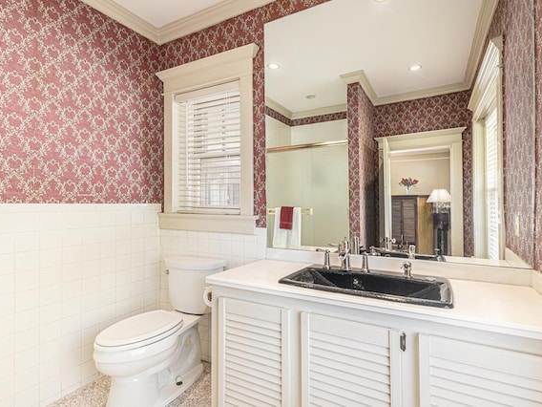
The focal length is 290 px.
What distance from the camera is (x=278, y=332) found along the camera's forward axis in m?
1.38

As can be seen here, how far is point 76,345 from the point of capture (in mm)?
2024

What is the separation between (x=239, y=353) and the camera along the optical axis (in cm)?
151

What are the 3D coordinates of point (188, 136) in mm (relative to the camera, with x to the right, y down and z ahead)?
(-695, -570, 2514)

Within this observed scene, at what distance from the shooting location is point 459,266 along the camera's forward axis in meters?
1.50

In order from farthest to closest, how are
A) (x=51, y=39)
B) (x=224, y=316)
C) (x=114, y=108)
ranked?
(x=114, y=108), (x=51, y=39), (x=224, y=316)

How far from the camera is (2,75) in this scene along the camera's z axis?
1698 millimetres

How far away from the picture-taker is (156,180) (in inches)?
101

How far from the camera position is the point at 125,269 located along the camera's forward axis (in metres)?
2.33

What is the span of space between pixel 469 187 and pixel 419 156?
303 millimetres

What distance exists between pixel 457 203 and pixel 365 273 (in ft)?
2.03

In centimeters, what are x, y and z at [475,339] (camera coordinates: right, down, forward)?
(71, 47, 99)

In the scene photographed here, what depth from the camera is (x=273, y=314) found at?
1398mm

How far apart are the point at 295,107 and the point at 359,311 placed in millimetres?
1383

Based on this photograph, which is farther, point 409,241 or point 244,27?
point 244,27

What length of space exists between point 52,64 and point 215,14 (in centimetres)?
114

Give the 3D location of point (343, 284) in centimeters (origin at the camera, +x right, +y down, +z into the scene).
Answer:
(42, 46, 164)

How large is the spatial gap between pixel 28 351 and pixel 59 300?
0.30m

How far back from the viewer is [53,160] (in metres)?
1.92

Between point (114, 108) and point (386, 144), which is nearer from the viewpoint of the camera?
point (386, 144)

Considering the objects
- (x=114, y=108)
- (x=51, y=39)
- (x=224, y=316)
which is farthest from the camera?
(x=114, y=108)

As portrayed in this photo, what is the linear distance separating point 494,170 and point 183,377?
230cm

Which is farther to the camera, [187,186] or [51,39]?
[187,186]
